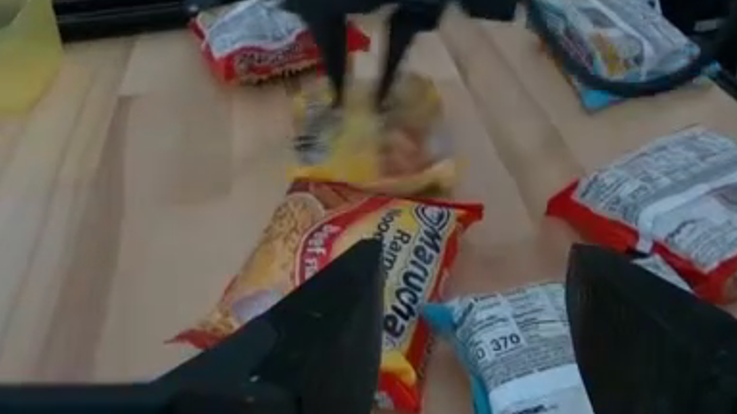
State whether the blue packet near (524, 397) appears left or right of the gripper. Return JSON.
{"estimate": "right"}
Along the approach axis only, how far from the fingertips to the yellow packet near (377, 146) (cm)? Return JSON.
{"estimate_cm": 26.9}
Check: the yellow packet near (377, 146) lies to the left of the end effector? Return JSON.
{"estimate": true}
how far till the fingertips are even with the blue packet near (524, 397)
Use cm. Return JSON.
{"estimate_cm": 10.4}
